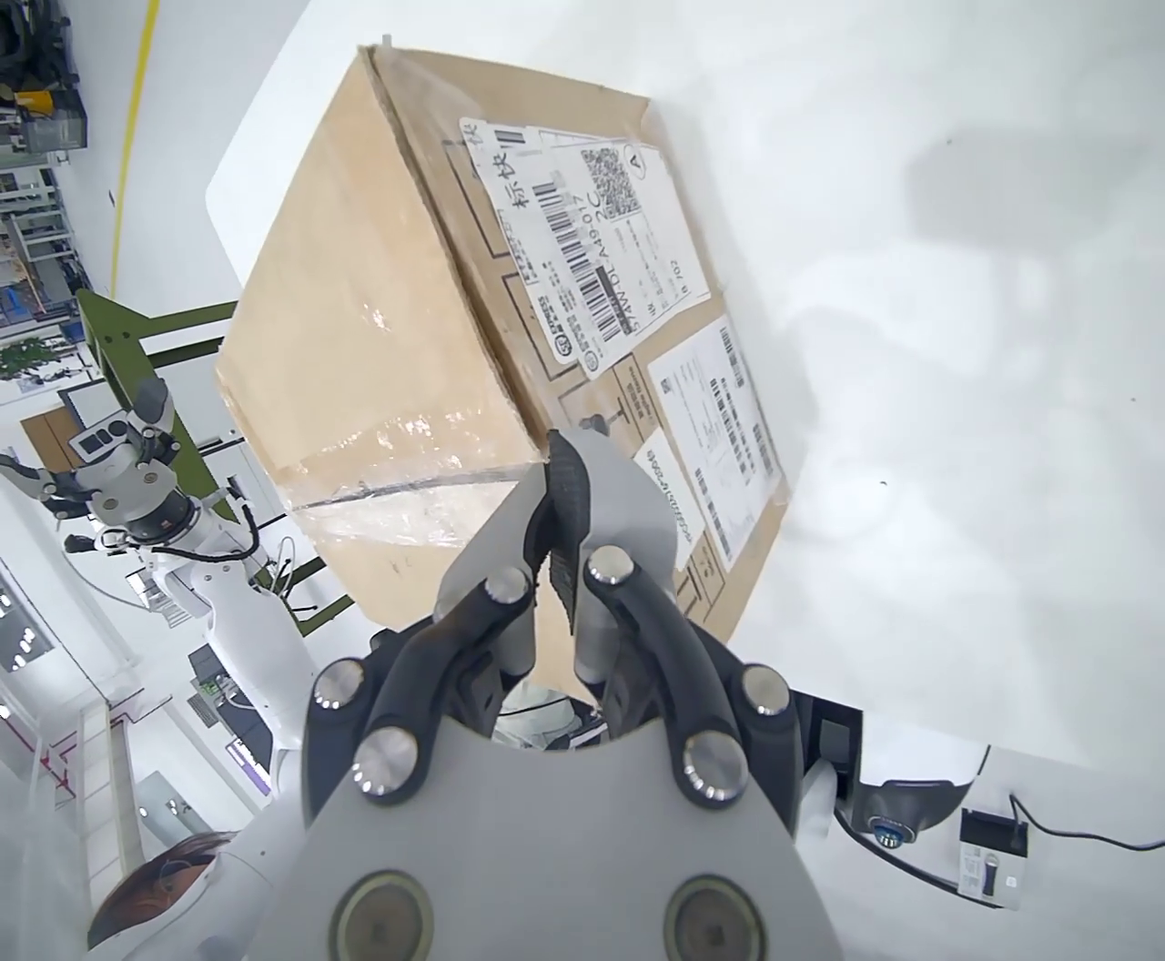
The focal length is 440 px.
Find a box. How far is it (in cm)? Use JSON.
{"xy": [459, 285], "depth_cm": 11.8}
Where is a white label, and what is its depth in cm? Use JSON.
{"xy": [702, 381], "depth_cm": 20.2}
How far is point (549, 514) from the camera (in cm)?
11.0
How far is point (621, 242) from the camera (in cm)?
16.8
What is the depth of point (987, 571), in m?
0.212
